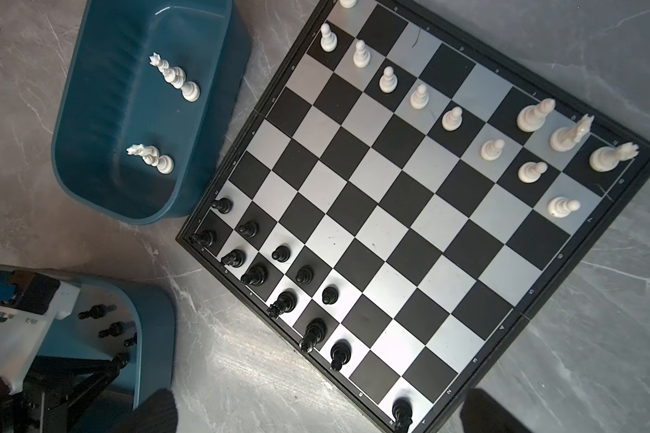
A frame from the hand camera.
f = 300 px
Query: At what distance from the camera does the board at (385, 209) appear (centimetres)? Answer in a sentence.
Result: Looking through the camera, the board at (385, 209) is about 27.7 centimetres away.
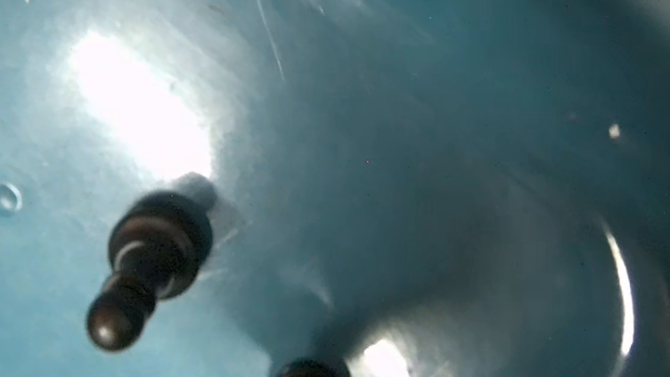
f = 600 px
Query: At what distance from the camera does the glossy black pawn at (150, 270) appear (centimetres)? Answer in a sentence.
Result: Looking through the camera, the glossy black pawn at (150, 270) is about 9.1 centimetres away.
